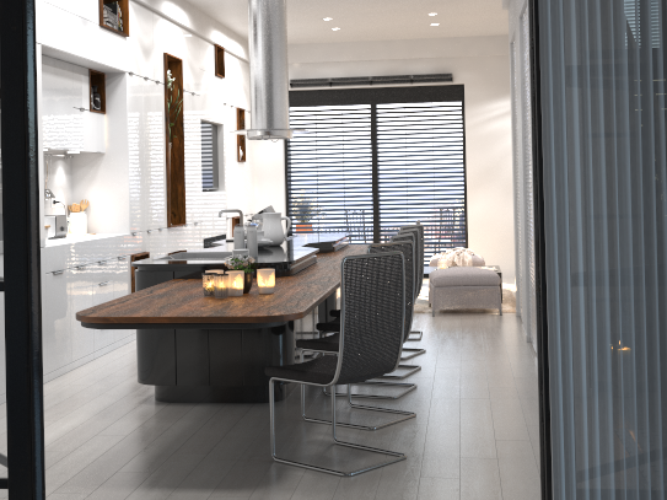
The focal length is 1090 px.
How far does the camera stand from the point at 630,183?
244 cm

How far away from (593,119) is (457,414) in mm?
4167

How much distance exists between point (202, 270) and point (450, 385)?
6.14ft

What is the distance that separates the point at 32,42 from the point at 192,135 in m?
9.13

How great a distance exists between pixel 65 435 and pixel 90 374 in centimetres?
199

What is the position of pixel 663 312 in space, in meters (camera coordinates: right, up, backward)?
(0.73, -0.14, -2.44)

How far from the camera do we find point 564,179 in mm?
2428

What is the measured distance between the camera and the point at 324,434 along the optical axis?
5.97m

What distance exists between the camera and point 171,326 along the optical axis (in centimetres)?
476

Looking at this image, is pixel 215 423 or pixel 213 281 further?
pixel 215 423

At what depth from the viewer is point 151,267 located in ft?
21.9

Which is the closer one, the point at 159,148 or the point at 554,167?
the point at 554,167

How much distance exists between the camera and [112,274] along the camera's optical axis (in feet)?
30.0

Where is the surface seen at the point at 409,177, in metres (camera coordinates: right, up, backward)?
(1.08, 1.03, -15.44)

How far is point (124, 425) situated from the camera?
626 cm

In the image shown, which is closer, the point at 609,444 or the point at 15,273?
the point at 609,444

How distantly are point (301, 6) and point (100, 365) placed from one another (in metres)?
5.34

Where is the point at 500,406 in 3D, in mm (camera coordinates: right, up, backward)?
(996, -927, -6635)

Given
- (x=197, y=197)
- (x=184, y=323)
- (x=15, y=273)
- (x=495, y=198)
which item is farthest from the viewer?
(x=495, y=198)

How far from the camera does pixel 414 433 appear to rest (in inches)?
235

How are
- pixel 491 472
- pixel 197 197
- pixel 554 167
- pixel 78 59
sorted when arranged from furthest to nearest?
pixel 197 197 → pixel 78 59 → pixel 491 472 → pixel 554 167

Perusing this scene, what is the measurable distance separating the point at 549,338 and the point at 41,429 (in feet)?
4.41

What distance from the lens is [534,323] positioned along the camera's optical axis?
336 inches
